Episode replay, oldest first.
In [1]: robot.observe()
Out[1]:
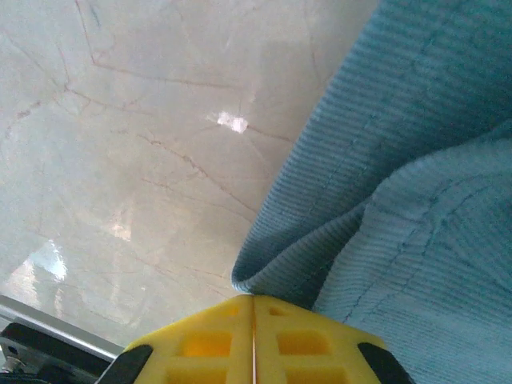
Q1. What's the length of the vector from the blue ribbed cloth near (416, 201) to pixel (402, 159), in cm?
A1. ~1.0 cm

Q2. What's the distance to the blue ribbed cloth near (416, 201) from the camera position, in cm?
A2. ~6.9 cm

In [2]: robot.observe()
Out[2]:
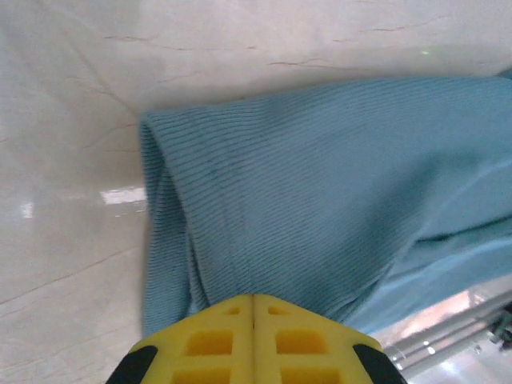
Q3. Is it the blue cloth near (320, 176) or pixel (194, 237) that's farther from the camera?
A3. The blue cloth near (320, 176)

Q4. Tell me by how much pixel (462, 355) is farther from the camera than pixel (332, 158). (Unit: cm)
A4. ~28.0 cm

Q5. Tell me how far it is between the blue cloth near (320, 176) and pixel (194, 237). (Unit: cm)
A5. ~5.8 cm

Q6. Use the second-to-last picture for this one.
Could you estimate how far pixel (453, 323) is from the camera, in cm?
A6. ~8.8 cm

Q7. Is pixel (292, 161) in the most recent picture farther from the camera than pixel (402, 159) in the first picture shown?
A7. Yes

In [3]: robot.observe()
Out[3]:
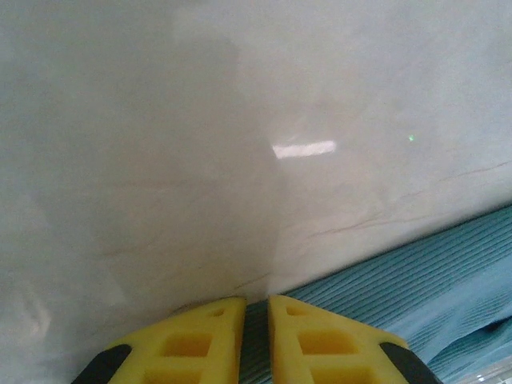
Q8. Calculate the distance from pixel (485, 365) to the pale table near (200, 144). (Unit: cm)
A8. ~24.9 cm

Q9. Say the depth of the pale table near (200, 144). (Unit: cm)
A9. ~5.4 cm

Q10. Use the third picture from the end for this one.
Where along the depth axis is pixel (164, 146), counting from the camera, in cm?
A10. ~8.7 cm

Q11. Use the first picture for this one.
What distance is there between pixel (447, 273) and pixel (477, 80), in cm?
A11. ~4.7 cm

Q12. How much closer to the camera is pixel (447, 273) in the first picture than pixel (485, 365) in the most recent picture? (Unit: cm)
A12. 12.4 cm

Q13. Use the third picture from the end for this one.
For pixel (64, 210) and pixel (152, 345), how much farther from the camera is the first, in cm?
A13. ~5.3 cm

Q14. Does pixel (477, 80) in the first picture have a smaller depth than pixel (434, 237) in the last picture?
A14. Yes

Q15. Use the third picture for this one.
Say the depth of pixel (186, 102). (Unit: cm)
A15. ~4.9 cm

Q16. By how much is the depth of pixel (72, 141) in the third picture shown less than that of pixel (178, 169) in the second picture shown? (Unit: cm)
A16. 4.9 cm

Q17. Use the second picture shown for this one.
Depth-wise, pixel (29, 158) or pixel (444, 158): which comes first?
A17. Pixel (29, 158)

